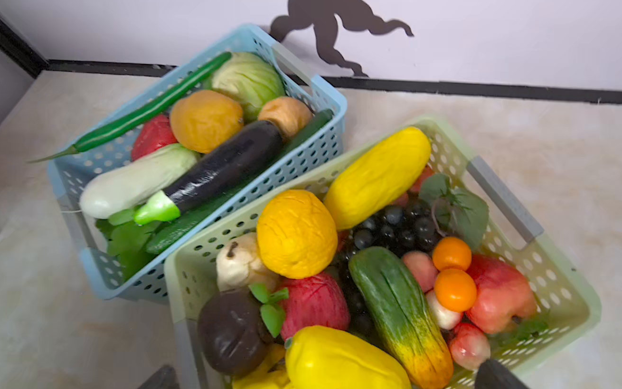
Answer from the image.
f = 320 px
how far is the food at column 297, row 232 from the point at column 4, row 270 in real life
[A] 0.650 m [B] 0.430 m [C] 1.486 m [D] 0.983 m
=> B
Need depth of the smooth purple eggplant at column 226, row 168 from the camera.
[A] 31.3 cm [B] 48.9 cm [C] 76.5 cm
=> A
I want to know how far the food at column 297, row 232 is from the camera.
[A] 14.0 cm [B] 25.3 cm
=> B
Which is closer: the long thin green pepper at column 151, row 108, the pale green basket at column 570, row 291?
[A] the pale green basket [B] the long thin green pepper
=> A
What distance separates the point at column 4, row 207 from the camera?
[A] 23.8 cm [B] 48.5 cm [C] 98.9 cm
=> B
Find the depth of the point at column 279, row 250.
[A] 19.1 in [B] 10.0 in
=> B
